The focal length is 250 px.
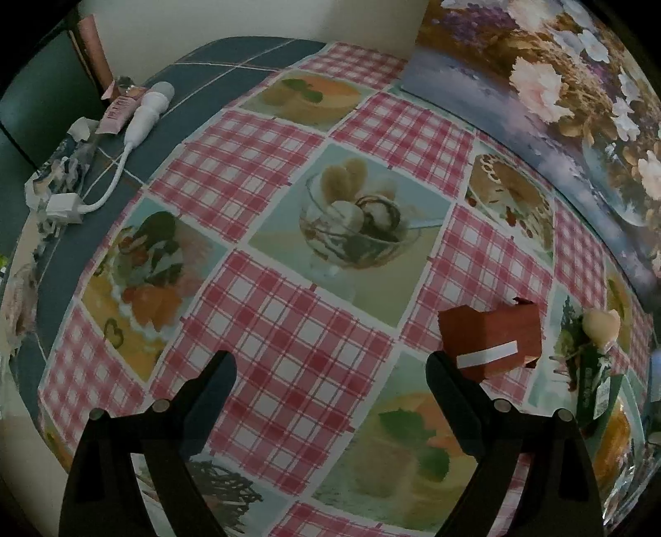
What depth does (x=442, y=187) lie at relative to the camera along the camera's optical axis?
188 mm

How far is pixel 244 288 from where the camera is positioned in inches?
6.16

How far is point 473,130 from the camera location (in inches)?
8.72

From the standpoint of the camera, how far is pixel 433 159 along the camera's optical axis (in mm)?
198

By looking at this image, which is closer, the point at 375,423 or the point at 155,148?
the point at 375,423

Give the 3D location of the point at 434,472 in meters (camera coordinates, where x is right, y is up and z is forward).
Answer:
(0.071, -0.126, 0.124)

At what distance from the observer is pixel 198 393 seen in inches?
2.88

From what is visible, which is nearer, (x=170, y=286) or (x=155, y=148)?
(x=170, y=286)

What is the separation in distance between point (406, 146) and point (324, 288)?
15.3 cm

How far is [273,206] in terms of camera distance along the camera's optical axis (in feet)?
0.574

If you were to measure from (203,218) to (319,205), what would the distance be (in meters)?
0.088

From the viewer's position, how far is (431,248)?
0.171 meters

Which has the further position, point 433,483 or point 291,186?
point 291,186

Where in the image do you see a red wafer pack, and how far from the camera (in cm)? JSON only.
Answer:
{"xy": [492, 339], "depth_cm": 12.8}

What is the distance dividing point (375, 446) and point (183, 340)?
5.48 inches

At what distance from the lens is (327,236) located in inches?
6.68

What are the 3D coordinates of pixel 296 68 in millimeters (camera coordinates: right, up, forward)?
(-43, 284, 244)

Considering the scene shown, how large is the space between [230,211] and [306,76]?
0.716ft
